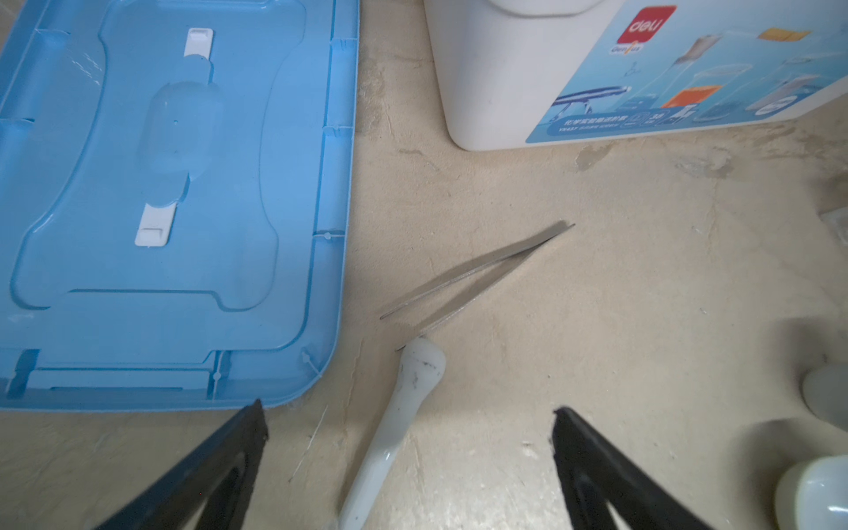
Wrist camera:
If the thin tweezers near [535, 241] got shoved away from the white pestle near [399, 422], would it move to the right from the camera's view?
Yes.
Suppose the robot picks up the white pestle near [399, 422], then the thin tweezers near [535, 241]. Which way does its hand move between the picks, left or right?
Right.
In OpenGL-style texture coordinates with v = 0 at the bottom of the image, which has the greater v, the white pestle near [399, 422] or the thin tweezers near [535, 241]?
The thin tweezers.
